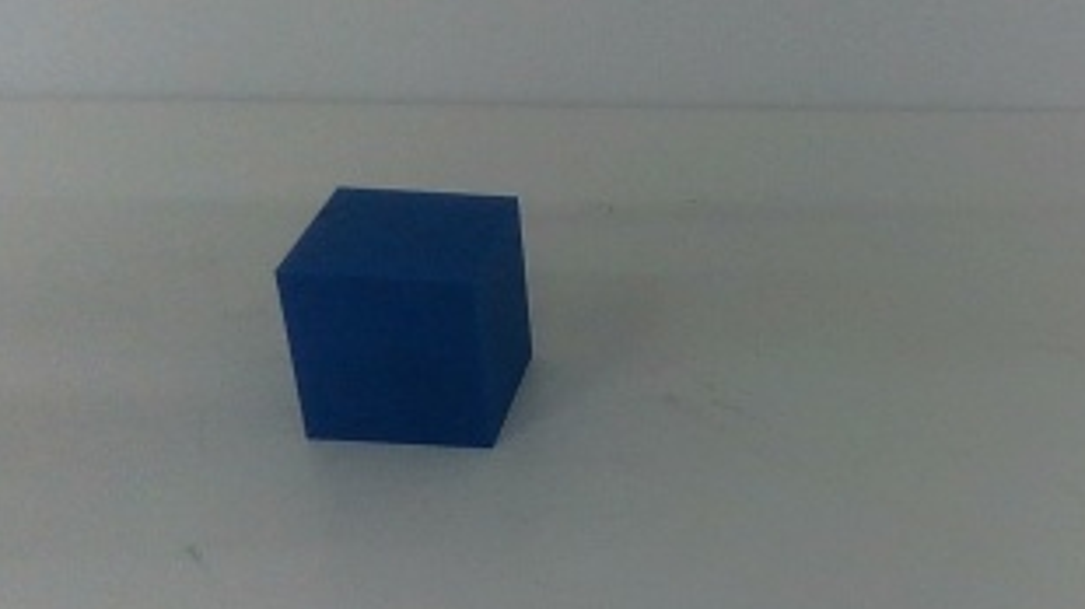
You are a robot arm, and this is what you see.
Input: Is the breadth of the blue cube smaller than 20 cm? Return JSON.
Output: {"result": true}
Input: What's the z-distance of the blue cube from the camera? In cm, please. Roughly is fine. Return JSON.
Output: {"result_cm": 40}
